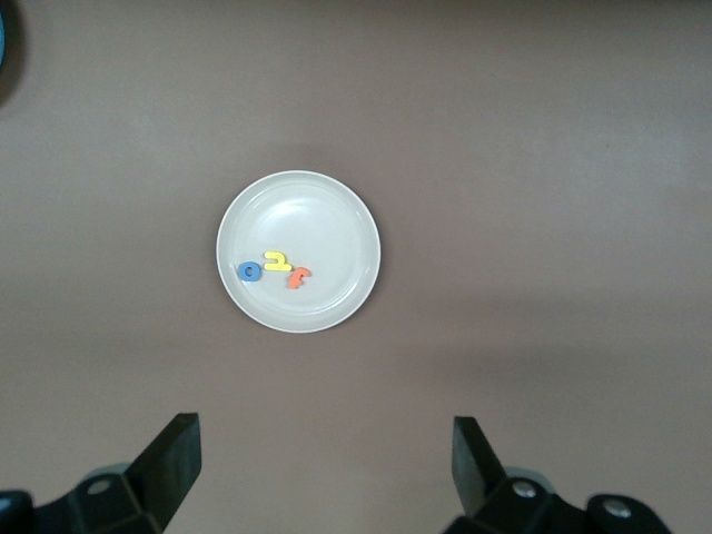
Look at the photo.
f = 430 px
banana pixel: Banana not visible.
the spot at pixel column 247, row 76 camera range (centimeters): 51
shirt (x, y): No shirt in this image.
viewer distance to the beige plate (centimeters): 53
